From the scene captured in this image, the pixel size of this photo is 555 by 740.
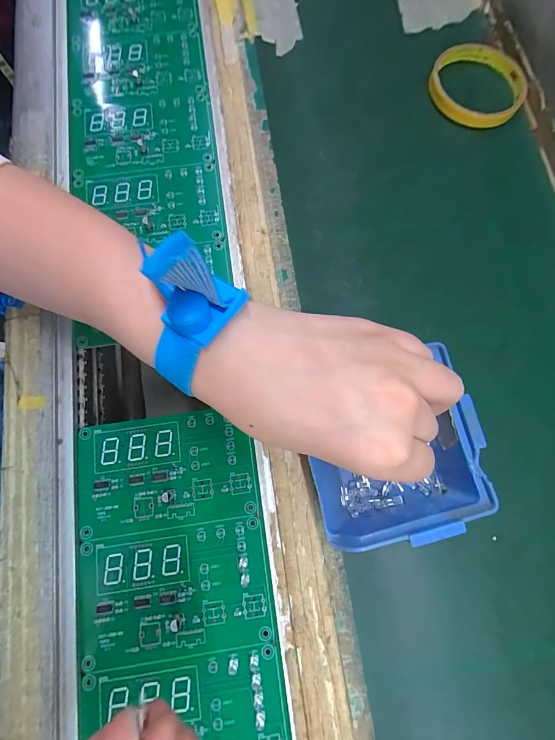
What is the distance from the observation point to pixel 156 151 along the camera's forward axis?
1.010ft

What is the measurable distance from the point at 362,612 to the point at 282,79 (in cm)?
42.9

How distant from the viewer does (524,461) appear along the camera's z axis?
239mm

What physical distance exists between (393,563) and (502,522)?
7.9 cm

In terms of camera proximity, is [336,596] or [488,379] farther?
[488,379]

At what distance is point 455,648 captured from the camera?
21.0 cm

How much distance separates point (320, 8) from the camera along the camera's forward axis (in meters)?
0.34

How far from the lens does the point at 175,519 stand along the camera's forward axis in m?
0.24

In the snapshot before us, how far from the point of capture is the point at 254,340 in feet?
0.47

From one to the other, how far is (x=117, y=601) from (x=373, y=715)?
0.17 meters

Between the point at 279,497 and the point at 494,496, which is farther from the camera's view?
the point at 279,497

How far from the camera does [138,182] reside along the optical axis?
298 millimetres

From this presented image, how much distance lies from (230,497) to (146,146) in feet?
1.02

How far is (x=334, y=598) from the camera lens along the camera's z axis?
0.22 m

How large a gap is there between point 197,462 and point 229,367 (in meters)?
0.13

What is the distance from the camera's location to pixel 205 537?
23.4cm

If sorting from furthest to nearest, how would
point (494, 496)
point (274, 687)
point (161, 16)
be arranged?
point (161, 16) → point (274, 687) → point (494, 496)

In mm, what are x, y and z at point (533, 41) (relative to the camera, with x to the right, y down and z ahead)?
(215, -276, 287)

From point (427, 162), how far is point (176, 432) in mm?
304

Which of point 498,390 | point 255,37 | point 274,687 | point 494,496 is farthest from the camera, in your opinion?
point 255,37

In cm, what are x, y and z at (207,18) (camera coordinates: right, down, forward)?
(-7.5, -37.8, 36.7)

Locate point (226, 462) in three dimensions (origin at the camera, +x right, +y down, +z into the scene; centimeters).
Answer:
(-3.6, 6.7, 24.5)

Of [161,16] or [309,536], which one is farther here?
[161,16]
